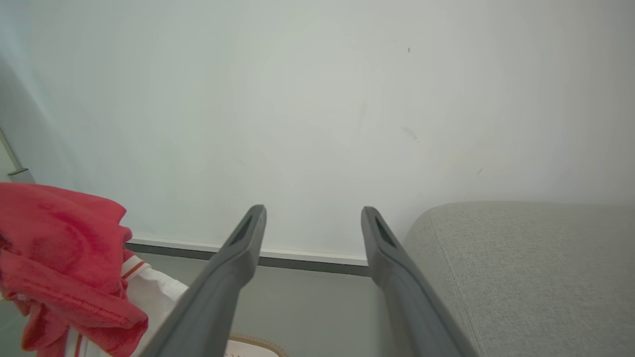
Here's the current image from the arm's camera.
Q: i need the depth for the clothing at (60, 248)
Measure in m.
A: 0.178 m
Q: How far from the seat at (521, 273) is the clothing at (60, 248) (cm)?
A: 45.0 cm
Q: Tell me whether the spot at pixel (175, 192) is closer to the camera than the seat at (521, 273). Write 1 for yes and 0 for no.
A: 0
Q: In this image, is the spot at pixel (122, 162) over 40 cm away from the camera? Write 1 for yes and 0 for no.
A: 1
